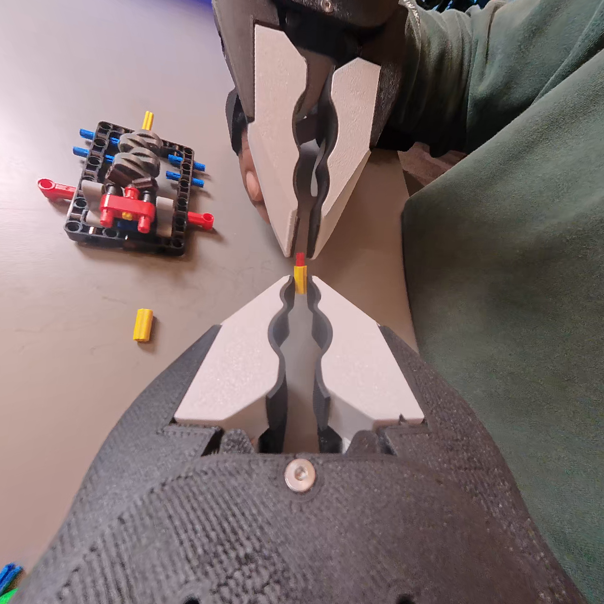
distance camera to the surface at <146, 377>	5.1 inches.
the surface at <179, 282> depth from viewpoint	6.1 inches.
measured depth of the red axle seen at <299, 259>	5.7 inches.
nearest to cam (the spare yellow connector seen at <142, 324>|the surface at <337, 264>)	The spare yellow connector seen at <142, 324>.
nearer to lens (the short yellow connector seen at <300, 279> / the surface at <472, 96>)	The short yellow connector seen at <300, 279>.
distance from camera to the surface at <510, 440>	6.4 inches.
